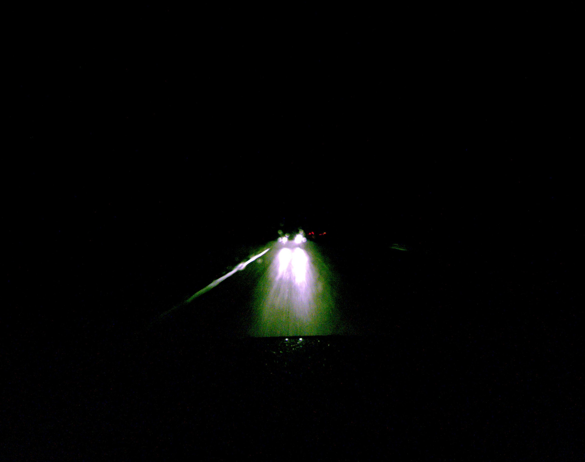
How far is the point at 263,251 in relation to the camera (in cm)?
1651

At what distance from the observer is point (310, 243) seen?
90.9ft

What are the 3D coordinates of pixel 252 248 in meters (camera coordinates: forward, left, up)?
(18.24, 3.64, -1.32)

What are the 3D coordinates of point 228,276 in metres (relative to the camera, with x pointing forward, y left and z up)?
(7.65, 2.42, -1.62)

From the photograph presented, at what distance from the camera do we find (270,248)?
2028cm

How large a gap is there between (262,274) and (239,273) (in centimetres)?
111

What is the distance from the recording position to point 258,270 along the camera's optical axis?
29.8ft

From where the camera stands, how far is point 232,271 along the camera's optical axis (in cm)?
851

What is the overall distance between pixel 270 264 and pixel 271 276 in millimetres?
2682

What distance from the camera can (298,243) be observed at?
24.3 metres

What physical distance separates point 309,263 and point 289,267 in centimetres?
162

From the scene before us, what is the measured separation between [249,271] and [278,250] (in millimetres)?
9301

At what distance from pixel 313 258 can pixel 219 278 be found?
675cm

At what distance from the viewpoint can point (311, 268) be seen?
9.29m

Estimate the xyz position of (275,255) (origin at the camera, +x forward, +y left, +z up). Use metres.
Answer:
(14.67, 1.27, -1.59)

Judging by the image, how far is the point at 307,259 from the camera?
12.3 meters

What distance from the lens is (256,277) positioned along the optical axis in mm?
7850
